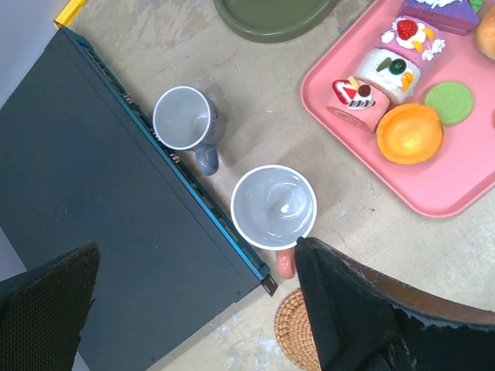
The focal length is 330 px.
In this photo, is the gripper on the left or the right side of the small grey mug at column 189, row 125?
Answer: right
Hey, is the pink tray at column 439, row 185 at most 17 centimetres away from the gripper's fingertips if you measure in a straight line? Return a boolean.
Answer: false
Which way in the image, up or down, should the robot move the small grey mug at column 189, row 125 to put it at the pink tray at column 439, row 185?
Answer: down
